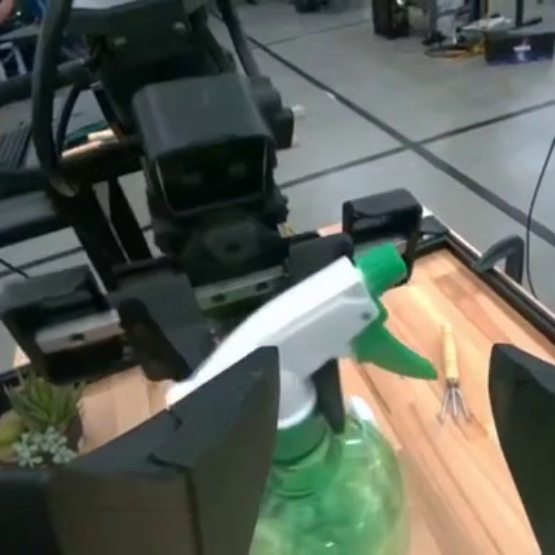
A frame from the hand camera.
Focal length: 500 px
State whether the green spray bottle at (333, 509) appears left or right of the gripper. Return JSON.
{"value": "left"}

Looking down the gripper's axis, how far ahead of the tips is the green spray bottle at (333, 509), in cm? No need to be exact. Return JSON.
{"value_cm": 6}

